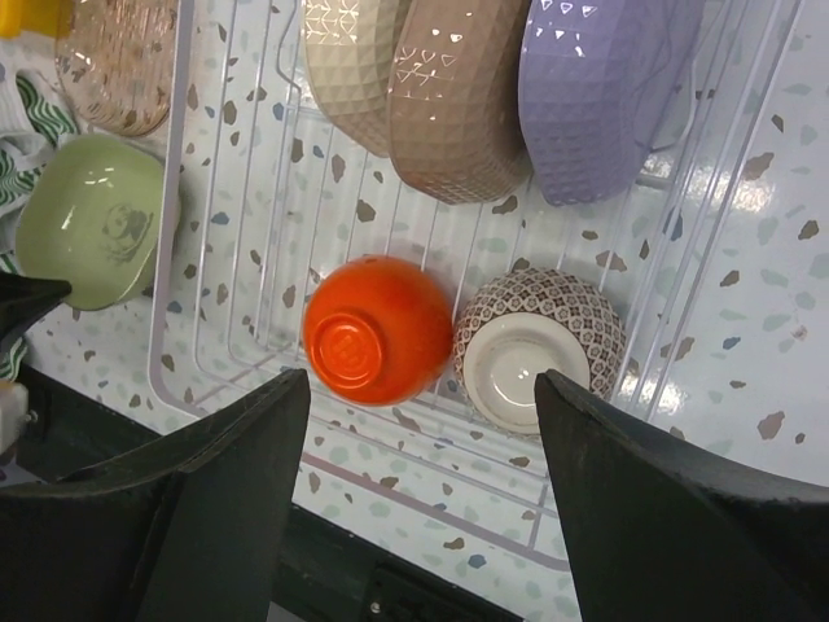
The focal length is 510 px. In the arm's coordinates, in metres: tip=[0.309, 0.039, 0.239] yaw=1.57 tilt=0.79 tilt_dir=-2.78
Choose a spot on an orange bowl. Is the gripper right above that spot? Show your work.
Orange bowl: at (378, 318)
Going straight down, the gripper lands at: (515, 312)
Error right in the picture: about -0.086 m
Error up in the picture: about -0.008 m
Picture right, in the arm's axes = (cos(yaw), sin(yaw)) = (cos(1.57), sin(1.57)) = (0.001, 1.000)
Picture up, in the arm's axes = (-sin(yaw), cos(yaw)) = (-1.000, 0.001)
Move = error right * picture right + error up * picture up = -0.086 * (0.001, 1.000) + (-0.008) * (-1.000, 0.001) = (0.008, -0.086) m
Goal = tip + move = (0.309, 0.039) + (0.008, -0.086) = (0.317, -0.047) m
Distance to move = sqrt(0.008^2 + (-0.086)^2) = 0.086 m
Lined up (within 0.02 m)? 0.086 >= 0.02, so no
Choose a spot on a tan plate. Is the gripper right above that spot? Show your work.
Tan plate: at (459, 152)
Going straight down, the gripper lands at: (515, 312)
Error right in the picture: about -0.012 m
Error up in the picture: about 0.078 m
Picture right, in the arm's axes = (cos(yaw), sin(yaw)) = (cos(1.57), sin(1.57)) = (0.001, 1.000)
Picture up, in the arm's axes = (-sin(yaw), cos(yaw)) = (-1.000, 0.001)
Move = error right * picture right + error up * picture up = -0.012 * (0.001, 1.000) + 0.078 * (-1.000, 0.001) = (-0.078, -0.012) m
Goal = tip + move = (0.309, 0.039) + (-0.078, -0.012) = (0.231, 0.027) m
Distance to move = sqrt((-0.078)^2 + (-0.012)^2) = 0.079 m
Lined up (within 0.02 m)? 0.079 >= 0.02, so no
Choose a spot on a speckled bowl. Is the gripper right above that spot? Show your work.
Speckled bowl: at (536, 320)
Going straight down, the gripper lands at: (515, 312)
Error right in the picture: about 0.013 m
Error up in the picture: about -0.004 m
Picture right, in the arm's axes = (cos(yaw), sin(yaw)) = (cos(1.57), sin(1.57)) = (0.001, 1.000)
Picture up, in the arm's axes = (-sin(yaw), cos(yaw)) = (-1.000, 0.001)
Move = error right * picture right + error up * picture up = 0.013 * (0.001, 1.000) + (-0.004) * (-1.000, 0.001) = (0.004, 0.013) m
Goal = tip + move = (0.309, 0.039) + (0.004, 0.013) = (0.313, 0.052) m
Distance to move = sqrt(0.004^2 + 0.013^2) = 0.014 m
Lined up (within 0.02 m)? 0.014 < 0.02, so yes
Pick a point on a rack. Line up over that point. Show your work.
Rack: at (289, 201)
Going straight down, the gripper lands at: (515, 312)
Error right in the picture: about -0.200 m
Error up in the picture: about 0.073 m
Picture right, in the arm's axes = (cos(yaw), sin(yaw)) = (cos(1.57), sin(1.57)) = (0.001, 1.000)
Picture up, in the arm's axes = (-sin(yaw), cos(yaw)) = (-1.000, 0.001)
Move = error right * picture right + error up * picture up = -0.200 * (0.001, 1.000) + 0.073 * (-1.000, 0.001) = (-0.073, -0.200) m
Goal = tip + move = (0.309, 0.039) + (-0.073, -0.200) = (0.236, -0.161) m
Distance to move = sqrt((-0.073)^2 + (-0.200)^2) = 0.213 m
Already lined up (within 0.02 m)? 0.213 >= 0.02, so no
